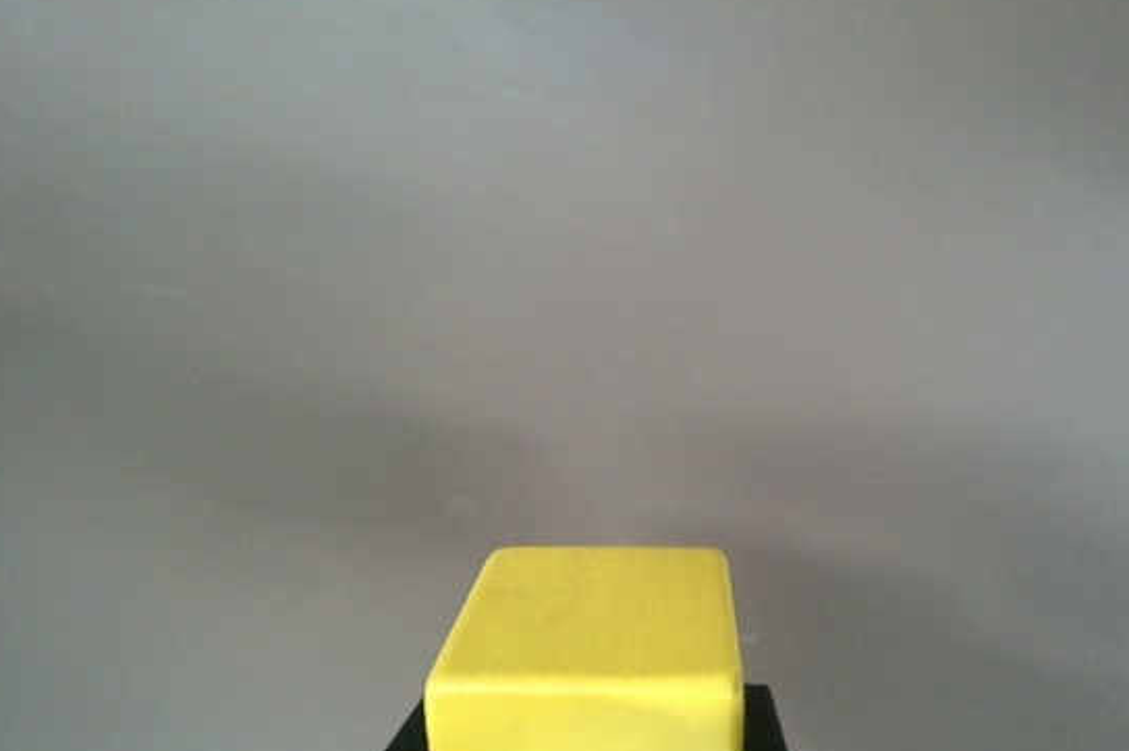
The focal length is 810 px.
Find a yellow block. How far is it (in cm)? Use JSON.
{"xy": [584, 687], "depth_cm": 12.3}
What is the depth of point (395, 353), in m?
0.28
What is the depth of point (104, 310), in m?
0.29
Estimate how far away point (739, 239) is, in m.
0.26
